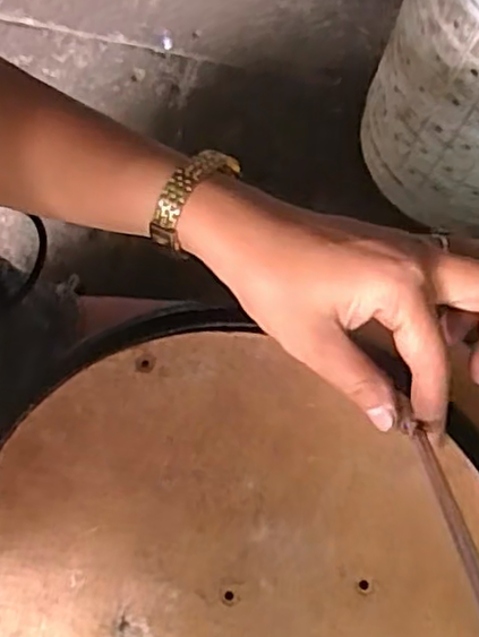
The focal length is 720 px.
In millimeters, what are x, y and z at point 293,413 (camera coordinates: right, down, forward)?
(25, 43, 358)

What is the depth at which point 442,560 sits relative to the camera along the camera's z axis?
0.352m

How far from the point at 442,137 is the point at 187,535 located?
0.470m

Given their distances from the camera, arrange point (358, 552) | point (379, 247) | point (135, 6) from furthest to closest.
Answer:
1. point (135, 6)
2. point (358, 552)
3. point (379, 247)

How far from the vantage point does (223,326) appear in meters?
0.360

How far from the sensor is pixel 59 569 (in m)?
0.365

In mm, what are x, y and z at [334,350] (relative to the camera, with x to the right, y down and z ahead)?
(41, 12, 329)

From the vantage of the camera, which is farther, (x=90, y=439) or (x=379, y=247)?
(x=90, y=439)

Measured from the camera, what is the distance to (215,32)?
0.949 meters

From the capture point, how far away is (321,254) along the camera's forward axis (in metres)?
0.320

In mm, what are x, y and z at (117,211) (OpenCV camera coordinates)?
(-62, -55, 355)

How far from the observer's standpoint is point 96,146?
35.6cm

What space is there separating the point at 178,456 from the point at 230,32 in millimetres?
746

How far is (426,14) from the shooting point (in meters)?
0.599

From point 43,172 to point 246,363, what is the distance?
14.2 cm

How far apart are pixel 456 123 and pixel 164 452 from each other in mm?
436

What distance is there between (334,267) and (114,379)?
124 millimetres

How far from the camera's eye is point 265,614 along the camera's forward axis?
14.08 inches

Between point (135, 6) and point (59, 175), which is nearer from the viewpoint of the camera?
point (59, 175)

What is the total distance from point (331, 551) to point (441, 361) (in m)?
0.104

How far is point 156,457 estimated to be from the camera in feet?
1.189

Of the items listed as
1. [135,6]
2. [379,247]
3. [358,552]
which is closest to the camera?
[379,247]

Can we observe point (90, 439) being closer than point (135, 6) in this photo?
Yes
